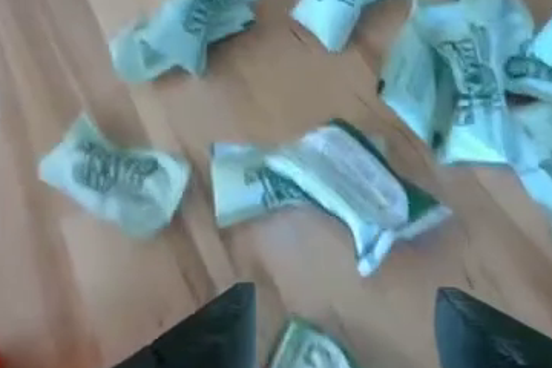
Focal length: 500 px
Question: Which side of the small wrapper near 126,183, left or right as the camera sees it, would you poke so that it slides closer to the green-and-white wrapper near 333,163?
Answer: left

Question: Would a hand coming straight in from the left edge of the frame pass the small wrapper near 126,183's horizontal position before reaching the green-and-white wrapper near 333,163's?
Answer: yes

